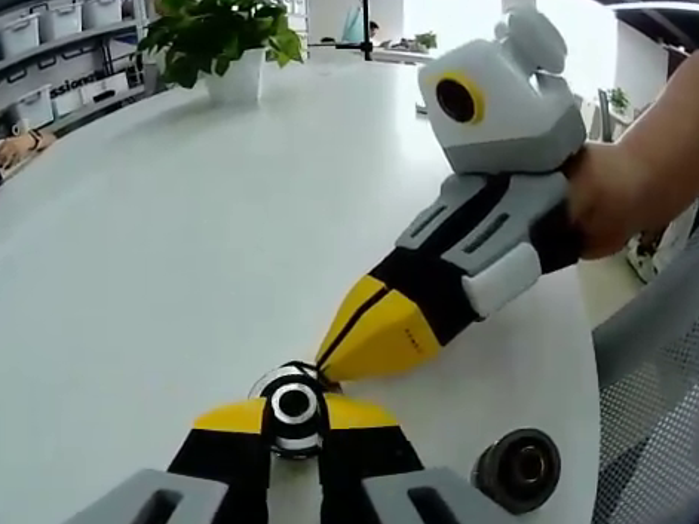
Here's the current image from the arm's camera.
line length pixel x=526, y=161 to the wheel @ x=294, y=401: 149 millimeters
line length pixel x=113, y=49 to pixel x=480, y=469: 3178 millimeters
line length pixel x=330, y=64 to pixel x=221, y=199: 1313 millimeters
line length pixel x=85, y=112 to pixel x=156, y=275: 2201 millimeters
closest between pixel x=330, y=64 and the wheel @ x=294, y=401: the wheel @ x=294, y=401
pixel x=113, y=49 camera depth: 1636 millimeters
pixel x=156, y=275-pixel x=85, y=112 closer to camera: pixel x=156, y=275
